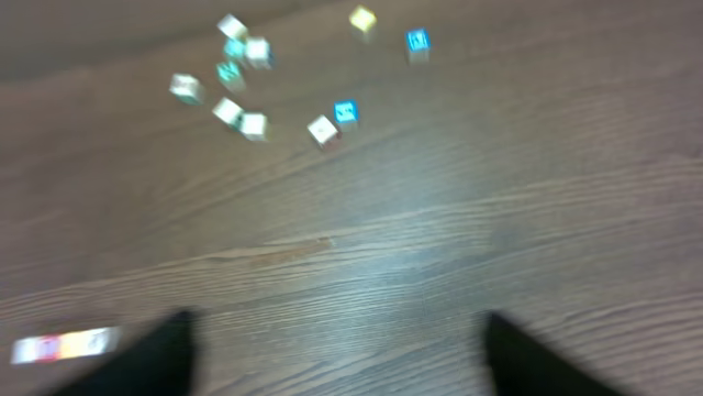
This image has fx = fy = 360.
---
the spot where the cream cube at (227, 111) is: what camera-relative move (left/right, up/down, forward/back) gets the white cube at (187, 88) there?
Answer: 6.8 centimeters to the right / 3.9 centimeters down / 1.7 centimeters back.
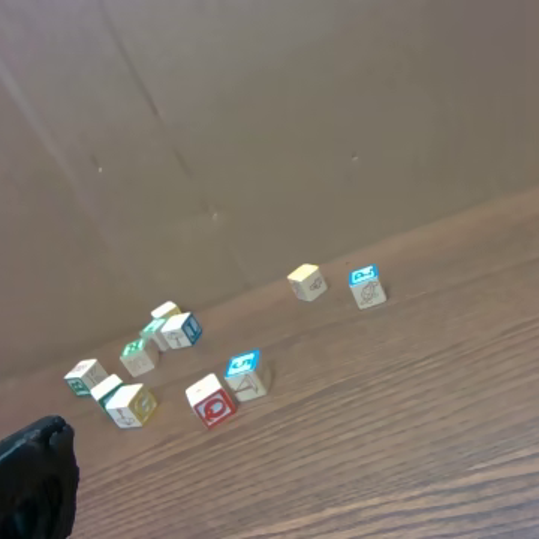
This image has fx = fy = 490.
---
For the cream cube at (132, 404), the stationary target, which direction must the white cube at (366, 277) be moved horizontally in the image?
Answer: Left.
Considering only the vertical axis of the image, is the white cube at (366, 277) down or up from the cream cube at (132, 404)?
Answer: Up.
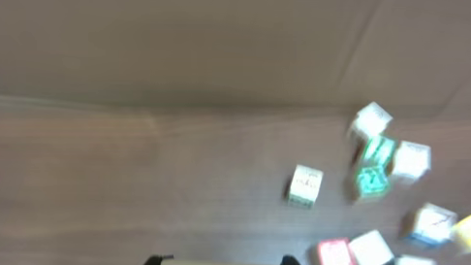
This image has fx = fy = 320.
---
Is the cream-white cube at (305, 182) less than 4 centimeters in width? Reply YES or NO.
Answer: YES.
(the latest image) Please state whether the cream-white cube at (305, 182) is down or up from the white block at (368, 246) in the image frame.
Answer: Up.
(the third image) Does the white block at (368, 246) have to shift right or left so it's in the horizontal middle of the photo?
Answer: Left.
